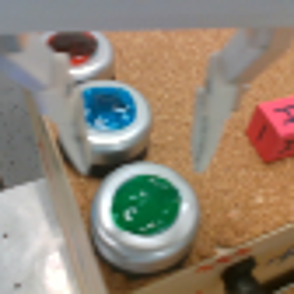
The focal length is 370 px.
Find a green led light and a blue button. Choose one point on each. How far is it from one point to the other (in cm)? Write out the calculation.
Green led light: at (145, 204), depth ≈ 21.7 cm
Blue button: at (106, 110), depth ≈ 26.0 cm
Gap in the image plane ≈ 6.6 cm
Depth gap = 26.0 - 21.7 = 4.3 cm
Straight-line distance = √(gap in the image plane² + depth gap²) = √(6.6² + 4.3²) = 7.9 cm
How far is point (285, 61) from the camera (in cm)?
37.2
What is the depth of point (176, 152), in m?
0.29
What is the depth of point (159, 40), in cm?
37.8
